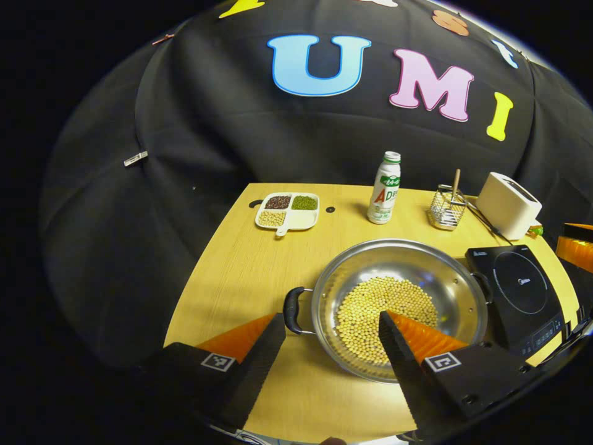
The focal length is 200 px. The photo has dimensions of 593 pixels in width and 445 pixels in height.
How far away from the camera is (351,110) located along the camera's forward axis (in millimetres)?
546

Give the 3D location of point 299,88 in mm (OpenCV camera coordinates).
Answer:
(-16, -479, 494)

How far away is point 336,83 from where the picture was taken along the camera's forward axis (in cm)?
47.3

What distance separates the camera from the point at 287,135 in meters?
0.615

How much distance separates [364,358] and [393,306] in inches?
4.69

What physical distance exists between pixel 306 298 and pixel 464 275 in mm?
283

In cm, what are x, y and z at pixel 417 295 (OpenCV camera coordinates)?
(21.7, 15.5, 29.0)

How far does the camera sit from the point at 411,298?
0.949 feet

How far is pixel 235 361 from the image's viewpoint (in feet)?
0.230

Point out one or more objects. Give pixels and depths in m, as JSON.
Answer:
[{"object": "table", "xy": [227, 272], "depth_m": 0.374}]

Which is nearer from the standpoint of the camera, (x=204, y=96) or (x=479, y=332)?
(x=479, y=332)

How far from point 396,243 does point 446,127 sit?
62.1 cm

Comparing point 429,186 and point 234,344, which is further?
point 429,186

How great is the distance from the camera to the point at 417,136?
0.567 m

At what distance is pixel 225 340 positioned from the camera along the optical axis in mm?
95

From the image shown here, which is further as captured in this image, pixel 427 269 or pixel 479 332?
pixel 427 269

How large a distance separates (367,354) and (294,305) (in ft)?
0.463

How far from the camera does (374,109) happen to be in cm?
53.1
